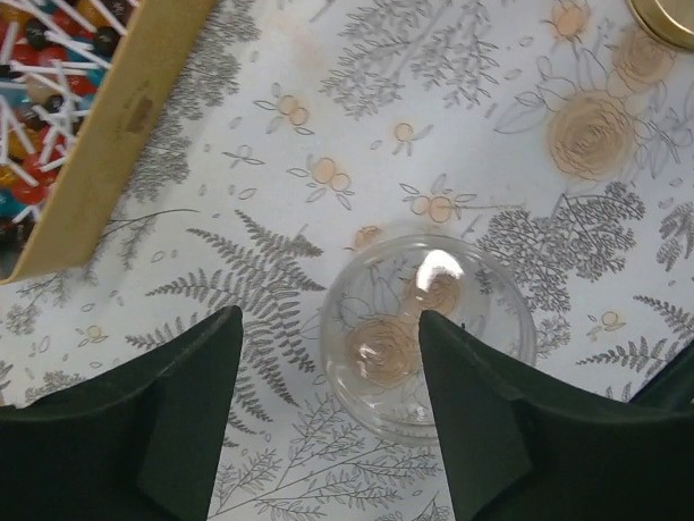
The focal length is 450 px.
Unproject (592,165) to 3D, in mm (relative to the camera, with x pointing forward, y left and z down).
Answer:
(216, -118, -46)

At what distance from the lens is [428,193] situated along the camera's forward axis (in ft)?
0.729

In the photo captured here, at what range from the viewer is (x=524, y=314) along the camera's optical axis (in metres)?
0.228

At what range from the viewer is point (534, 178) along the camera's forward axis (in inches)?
8.60

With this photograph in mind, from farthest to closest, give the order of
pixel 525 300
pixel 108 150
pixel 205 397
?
pixel 525 300, pixel 108 150, pixel 205 397

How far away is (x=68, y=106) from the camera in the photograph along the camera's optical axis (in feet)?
0.673

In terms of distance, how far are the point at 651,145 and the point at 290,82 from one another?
0.575ft

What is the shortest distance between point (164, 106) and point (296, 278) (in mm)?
110

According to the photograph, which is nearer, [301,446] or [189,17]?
[189,17]

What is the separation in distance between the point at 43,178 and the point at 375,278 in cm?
17.4

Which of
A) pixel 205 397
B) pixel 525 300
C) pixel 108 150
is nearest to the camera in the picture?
pixel 205 397

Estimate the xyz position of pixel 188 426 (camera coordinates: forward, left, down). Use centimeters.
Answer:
(9.6, 3.5, 3.7)

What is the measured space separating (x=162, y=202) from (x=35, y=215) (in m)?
0.067

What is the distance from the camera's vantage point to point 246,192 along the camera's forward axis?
0.744ft

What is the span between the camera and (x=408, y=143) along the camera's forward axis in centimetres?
21.9

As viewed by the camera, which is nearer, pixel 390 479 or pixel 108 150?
pixel 108 150

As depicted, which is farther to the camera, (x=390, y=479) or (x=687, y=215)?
(x=390, y=479)

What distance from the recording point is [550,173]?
21.8 cm

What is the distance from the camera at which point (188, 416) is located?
0.316 ft

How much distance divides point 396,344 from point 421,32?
15.4cm

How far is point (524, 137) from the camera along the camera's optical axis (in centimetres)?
21.6

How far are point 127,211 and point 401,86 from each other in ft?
0.508

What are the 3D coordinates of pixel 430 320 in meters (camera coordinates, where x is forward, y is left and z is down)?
(0.136, -0.025, 0.018)
